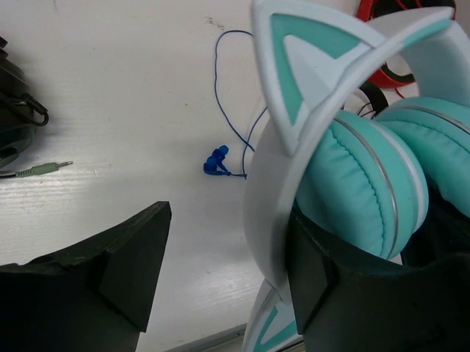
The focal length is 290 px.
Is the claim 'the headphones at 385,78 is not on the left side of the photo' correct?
yes
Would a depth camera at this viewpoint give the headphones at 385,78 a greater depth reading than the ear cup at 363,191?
yes
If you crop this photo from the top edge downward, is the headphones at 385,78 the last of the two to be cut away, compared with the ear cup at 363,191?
no
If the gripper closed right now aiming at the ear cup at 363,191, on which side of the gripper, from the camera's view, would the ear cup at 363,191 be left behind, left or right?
right
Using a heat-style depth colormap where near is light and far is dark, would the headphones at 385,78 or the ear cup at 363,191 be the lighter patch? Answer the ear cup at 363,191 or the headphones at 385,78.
the ear cup
